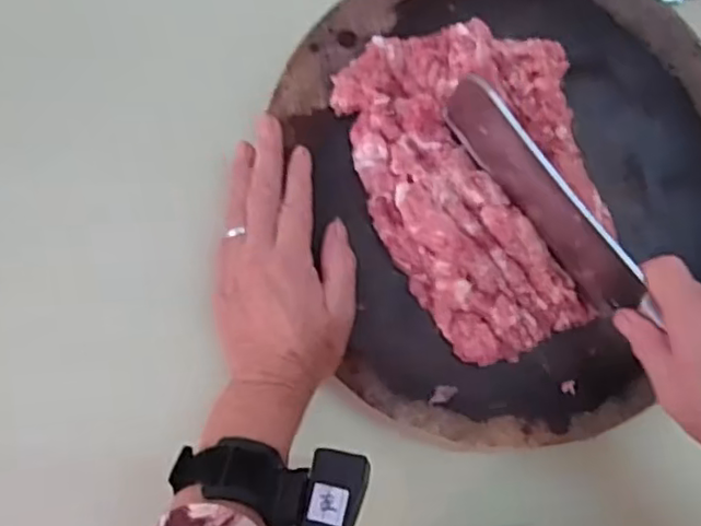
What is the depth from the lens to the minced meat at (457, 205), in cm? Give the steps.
Edges: (427, 33), (516, 359)
Actual size across the line of sight: about 21.7 cm
Size in pixels = sqrt((516 - 427)^2 + (359 - 33)^2) = 338 px
Focal length: about 700 px
Depth = focal length * actual size / size in pixels = 700 * 21.7 / 338 = 44.9 cm
